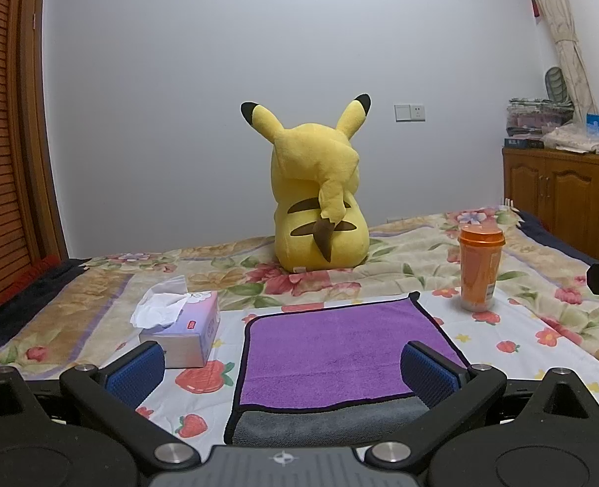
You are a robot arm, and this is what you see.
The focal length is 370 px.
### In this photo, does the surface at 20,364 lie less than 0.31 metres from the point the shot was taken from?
no

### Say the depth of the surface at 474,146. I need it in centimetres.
191 centimetres

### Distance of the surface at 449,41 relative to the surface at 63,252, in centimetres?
248 centimetres

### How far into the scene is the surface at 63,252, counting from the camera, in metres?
1.76 metres

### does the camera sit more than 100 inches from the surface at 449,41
no

